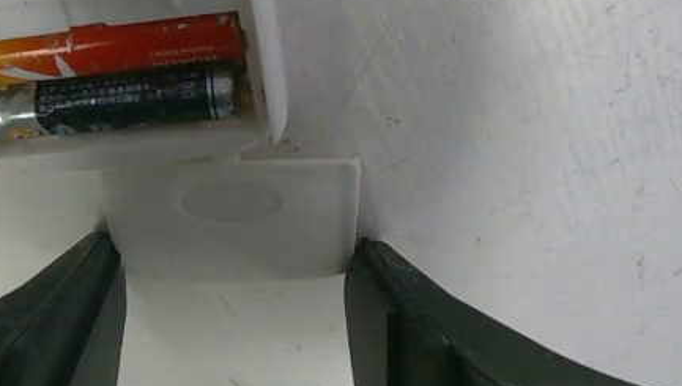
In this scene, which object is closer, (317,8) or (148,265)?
(317,8)

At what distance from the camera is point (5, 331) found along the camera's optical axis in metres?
0.085

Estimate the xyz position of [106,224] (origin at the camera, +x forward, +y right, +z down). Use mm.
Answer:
(141, -50, 7)

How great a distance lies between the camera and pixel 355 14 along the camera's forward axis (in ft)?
0.372

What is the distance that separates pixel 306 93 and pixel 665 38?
61 mm

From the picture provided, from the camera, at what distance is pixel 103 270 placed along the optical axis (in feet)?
0.409

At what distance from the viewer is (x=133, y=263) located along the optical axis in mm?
145

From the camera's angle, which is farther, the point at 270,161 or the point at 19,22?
the point at 270,161

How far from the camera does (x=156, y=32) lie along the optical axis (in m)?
0.096

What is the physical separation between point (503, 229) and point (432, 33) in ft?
0.168

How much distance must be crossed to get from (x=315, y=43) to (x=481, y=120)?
0.035 m

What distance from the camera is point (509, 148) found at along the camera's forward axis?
13.6cm

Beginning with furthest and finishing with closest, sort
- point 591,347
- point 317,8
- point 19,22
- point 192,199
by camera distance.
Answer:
point 591,347 → point 192,199 → point 317,8 → point 19,22

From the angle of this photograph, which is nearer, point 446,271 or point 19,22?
point 19,22

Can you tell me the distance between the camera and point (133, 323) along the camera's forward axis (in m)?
0.163

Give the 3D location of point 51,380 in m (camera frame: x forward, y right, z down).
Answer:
(0.091, -0.040, 0.026)

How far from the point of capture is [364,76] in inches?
4.79

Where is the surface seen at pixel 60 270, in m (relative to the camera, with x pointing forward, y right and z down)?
(0.113, -0.048, 0.013)

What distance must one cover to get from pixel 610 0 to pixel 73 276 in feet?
0.325

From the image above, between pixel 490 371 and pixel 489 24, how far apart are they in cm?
6.2

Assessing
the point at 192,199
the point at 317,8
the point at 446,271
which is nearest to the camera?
the point at 317,8

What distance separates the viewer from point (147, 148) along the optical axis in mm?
112
